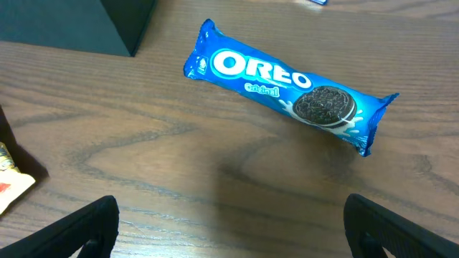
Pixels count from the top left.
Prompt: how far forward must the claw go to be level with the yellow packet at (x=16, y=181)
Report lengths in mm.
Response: Around 78mm

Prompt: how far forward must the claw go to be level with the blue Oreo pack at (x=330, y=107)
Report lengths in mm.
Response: Around 104mm

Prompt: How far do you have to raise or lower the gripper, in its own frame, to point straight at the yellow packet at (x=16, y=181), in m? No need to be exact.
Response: Down 0.05m

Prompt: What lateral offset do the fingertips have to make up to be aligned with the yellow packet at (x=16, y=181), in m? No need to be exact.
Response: Left 0.17m

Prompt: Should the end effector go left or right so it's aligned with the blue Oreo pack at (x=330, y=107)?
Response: Right

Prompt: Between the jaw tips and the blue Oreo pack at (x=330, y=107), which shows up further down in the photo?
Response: The jaw tips

